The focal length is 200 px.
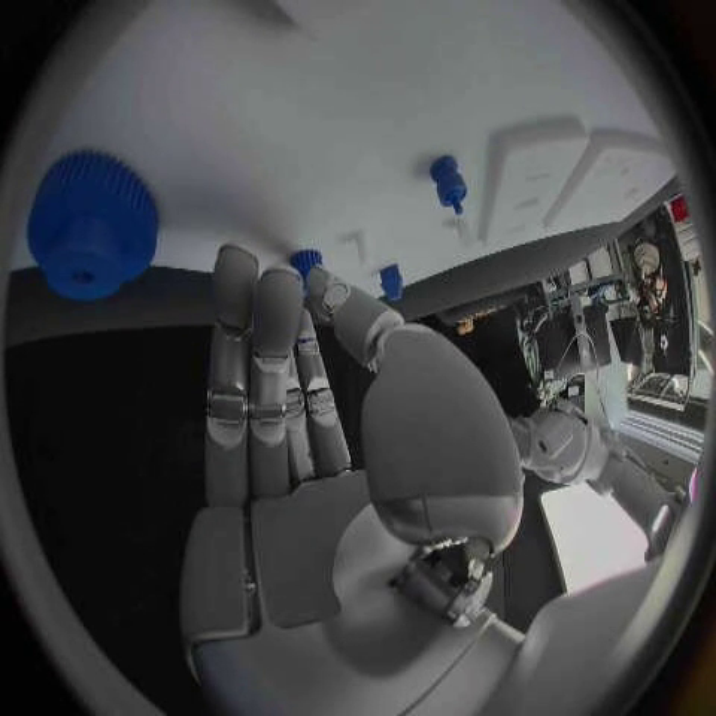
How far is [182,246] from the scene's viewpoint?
7.3 cm

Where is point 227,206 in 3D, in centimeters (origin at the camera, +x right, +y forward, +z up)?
(-5.3, 6.6, 5.1)

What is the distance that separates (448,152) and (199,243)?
0.400 ft

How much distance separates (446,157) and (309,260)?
8.9 cm

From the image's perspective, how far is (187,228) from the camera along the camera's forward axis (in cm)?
6.5

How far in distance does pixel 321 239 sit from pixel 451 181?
7.6 centimetres

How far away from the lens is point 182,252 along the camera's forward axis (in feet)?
0.251

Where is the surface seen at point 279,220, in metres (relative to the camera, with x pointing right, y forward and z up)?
(-0.036, 0.086, 0.054)

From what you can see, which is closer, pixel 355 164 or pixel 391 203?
pixel 355 164

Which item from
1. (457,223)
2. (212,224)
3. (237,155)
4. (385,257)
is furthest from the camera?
(385,257)

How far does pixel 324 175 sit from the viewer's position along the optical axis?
0.226 feet

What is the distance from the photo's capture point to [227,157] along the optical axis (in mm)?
47

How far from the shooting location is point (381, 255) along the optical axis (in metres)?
0.153

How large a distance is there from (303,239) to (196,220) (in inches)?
2.35

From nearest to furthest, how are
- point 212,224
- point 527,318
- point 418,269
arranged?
point 212,224
point 418,269
point 527,318

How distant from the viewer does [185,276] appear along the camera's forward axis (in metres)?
0.105

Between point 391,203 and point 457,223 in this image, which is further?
point 457,223

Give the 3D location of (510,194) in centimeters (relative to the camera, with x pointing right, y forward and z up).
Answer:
(9.3, 8.1, 7.6)

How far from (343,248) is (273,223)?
5.5 cm

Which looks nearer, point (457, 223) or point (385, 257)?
point (457, 223)

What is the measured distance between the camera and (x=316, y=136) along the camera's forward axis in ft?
0.170

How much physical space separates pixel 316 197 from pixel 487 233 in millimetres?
133

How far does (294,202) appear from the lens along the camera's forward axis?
0.258 ft
